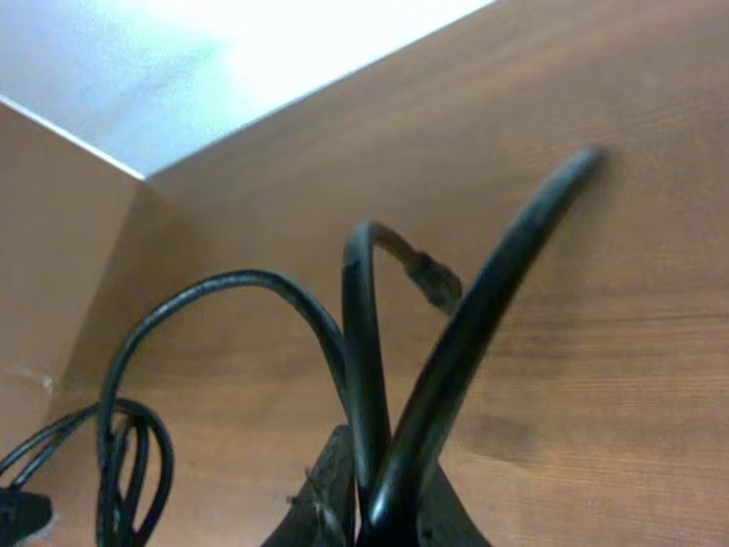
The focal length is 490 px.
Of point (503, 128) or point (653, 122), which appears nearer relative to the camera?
point (653, 122)

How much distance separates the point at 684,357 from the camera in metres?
0.28

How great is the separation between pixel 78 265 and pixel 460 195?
74.5 cm

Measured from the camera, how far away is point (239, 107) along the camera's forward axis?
775 mm

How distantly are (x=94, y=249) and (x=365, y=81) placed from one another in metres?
0.60

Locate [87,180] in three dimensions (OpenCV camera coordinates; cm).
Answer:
(-50.8, -17.2, 92.5)

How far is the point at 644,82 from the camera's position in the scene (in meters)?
0.38

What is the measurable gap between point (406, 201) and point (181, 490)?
0.38 meters

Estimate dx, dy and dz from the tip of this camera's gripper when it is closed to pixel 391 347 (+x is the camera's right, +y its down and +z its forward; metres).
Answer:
(0.019, 0.029, 0.334)

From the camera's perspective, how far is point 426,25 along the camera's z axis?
1.935 feet

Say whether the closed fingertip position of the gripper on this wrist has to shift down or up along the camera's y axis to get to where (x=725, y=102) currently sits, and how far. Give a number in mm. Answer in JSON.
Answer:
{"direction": "up", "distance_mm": 155}

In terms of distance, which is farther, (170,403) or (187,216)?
(187,216)

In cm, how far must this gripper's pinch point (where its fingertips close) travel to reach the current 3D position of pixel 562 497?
25.4

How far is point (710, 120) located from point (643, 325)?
15.7cm

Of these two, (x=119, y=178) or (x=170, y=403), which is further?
(x=119, y=178)

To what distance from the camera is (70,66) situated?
0.75m

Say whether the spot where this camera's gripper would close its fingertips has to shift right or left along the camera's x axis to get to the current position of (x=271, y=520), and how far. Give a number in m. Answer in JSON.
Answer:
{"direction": "left", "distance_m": 0.085}

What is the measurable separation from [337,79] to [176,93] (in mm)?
266

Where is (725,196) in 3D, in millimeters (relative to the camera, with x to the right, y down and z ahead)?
(234, -50, 306)

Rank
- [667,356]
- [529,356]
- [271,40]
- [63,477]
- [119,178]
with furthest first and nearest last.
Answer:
[119,178] > [63,477] > [271,40] > [529,356] > [667,356]

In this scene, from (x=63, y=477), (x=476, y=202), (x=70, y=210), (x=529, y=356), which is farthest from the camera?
(x=70, y=210)

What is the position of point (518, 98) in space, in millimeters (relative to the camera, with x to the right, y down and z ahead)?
(146, -165, 457)

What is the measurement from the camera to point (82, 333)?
0.86m

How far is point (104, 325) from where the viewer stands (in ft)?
2.69

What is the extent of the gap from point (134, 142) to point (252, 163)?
1.001ft

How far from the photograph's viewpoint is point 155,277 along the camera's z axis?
2.548ft

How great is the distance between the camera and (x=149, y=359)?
26.82 inches
